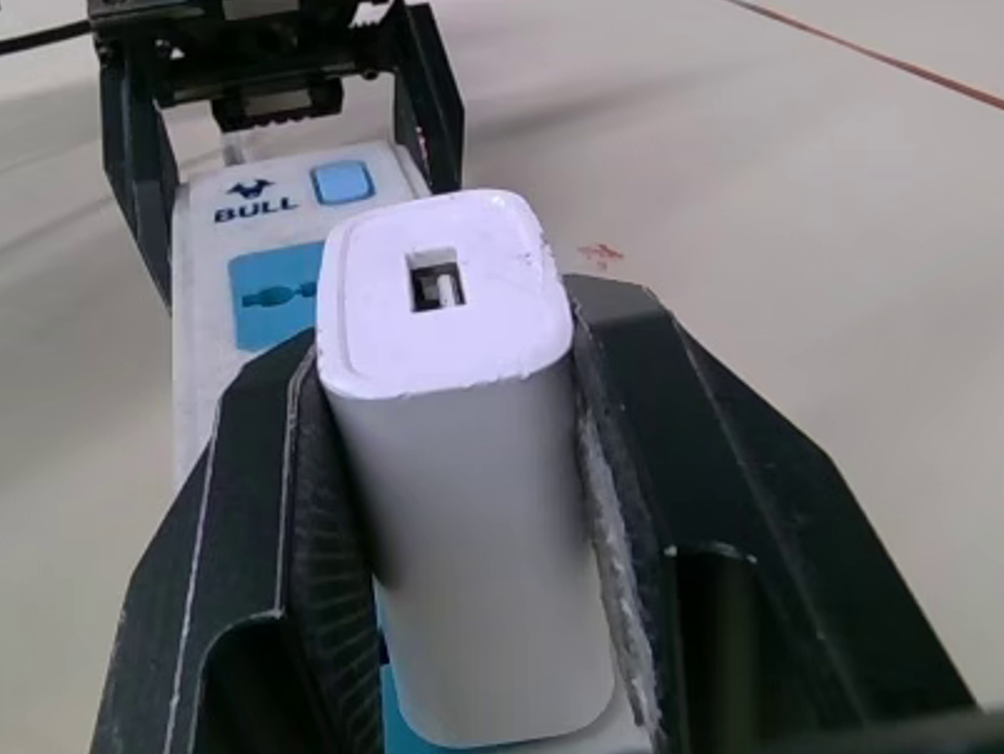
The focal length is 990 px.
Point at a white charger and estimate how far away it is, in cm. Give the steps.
Location: (440, 298)
Edges: (427, 201), (494, 741)
Span in the image = sqrt((494 - 427)^2 + (741 - 201)^2) = 544 px
True span: about 5.5 cm
Distance from the camera = focal length * true span / span in the image = 990 * 5.5 / 544 = 10.0 cm
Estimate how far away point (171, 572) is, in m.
0.066
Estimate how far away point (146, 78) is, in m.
0.233
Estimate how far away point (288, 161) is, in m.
0.222
